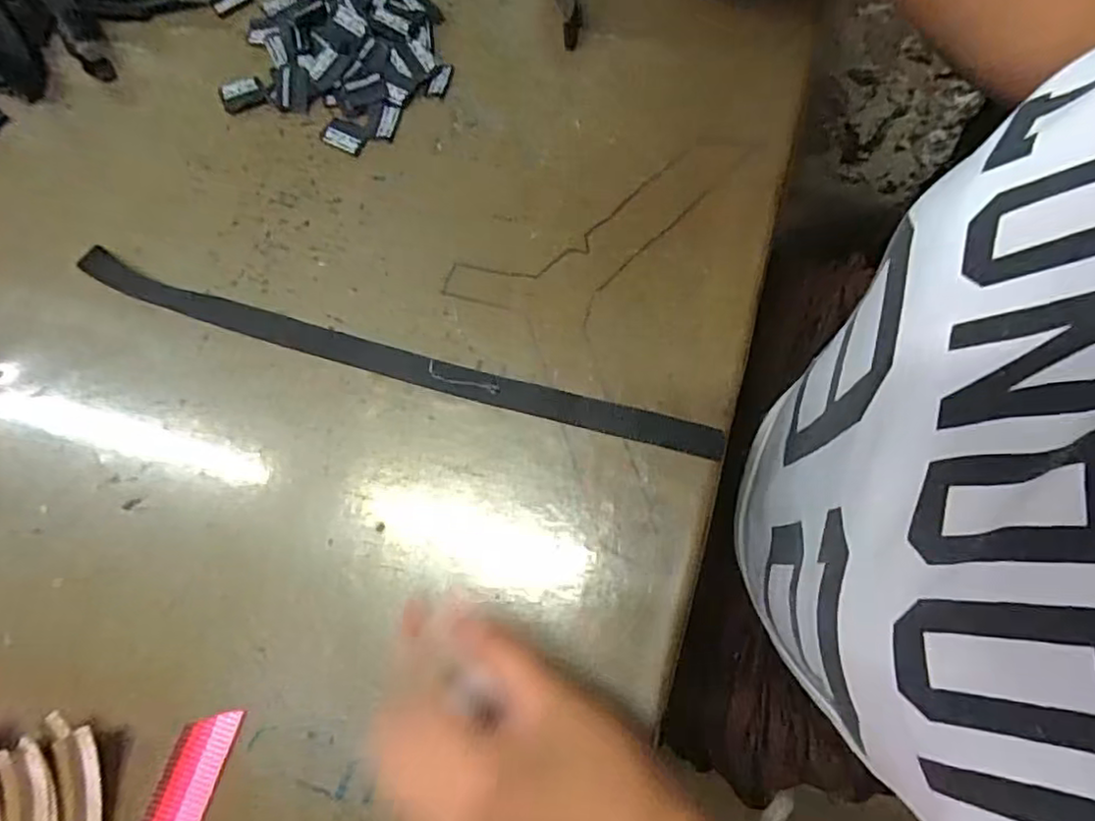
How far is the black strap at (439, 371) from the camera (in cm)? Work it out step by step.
Edge pixels: (78, 265), (723, 456)
Physical size ≈ 35.8 cm
Size in pixels = sqrt((723 - 78)^2 + (456 - 265)^2) = 673 px
Focal length ≈ 640 px
Depth = focal length * physical size / size in pixels = 640 * 35.8 / 673 = 34.0 cm
